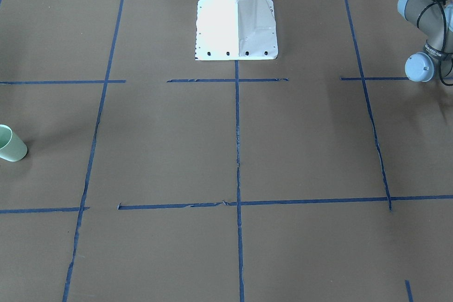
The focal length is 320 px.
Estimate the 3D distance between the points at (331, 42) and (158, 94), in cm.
58.9
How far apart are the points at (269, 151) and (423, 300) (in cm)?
52.6
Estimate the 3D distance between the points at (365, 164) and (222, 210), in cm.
41.3
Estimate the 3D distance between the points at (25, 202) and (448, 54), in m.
1.132
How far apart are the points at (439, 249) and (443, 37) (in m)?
0.524
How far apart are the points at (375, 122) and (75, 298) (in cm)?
90.3
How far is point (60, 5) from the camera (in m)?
1.087
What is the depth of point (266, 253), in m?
0.786
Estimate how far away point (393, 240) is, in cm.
81.3
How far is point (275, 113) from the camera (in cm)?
95.5
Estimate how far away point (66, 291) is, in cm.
73.3
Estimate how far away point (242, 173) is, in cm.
87.4
